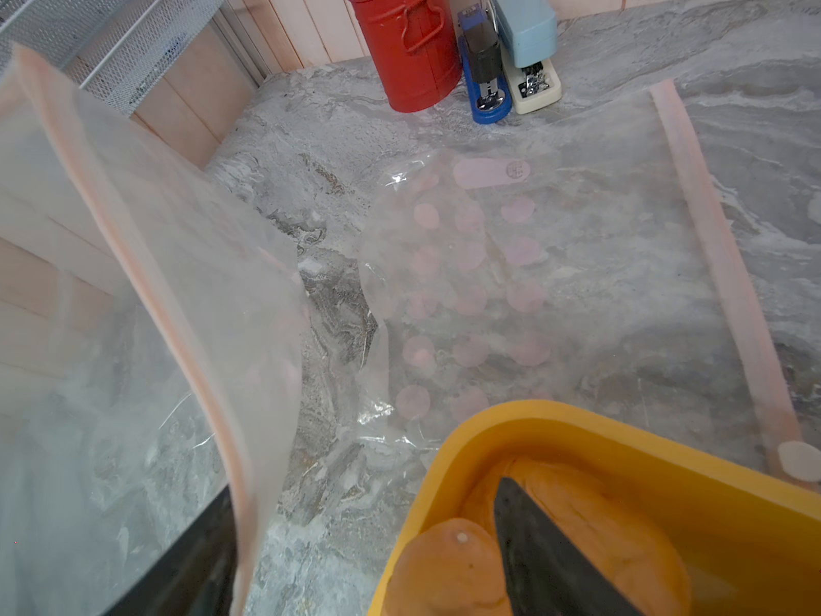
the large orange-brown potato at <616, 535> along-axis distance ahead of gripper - 22 mm
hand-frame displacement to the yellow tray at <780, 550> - right: 161 mm, then down: 55 mm, then forward: 21 mm
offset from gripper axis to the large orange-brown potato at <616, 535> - right: 96 mm, then down: 50 mm
